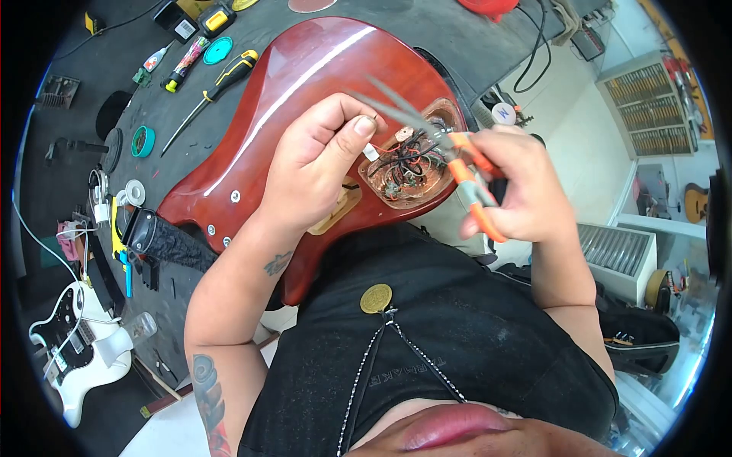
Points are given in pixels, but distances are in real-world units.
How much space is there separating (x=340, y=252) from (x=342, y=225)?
0.399 feet

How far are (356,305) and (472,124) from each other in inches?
11.79

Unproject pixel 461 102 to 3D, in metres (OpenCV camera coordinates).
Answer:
(0.129, -0.177, 0.279)

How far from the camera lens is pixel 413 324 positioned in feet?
0.761

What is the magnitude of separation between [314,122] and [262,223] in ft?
0.318

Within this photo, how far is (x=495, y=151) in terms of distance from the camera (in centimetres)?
18.1

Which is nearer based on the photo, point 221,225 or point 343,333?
point 343,333

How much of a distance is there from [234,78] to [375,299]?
1.299 ft

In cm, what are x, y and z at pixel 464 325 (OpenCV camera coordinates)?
(9.5, 9.9, 20.7)

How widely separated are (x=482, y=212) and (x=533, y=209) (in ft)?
0.190

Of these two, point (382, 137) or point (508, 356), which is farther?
point (382, 137)

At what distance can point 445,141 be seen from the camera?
17.9cm

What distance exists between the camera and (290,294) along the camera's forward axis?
0.950 feet

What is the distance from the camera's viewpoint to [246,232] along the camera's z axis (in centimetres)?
20.0

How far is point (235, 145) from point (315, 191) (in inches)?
6.77

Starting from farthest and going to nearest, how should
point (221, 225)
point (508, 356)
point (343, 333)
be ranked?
1. point (221, 225)
2. point (343, 333)
3. point (508, 356)

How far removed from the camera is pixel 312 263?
279 millimetres

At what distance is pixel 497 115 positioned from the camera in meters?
0.918

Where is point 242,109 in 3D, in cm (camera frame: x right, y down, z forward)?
(-16.6, -15.4, 24.5)

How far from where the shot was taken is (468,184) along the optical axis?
0.571 feet

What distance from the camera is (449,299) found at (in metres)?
0.238

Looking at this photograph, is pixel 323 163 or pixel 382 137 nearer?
pixel 323 163

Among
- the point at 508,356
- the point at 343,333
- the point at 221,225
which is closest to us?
the point at 508,356
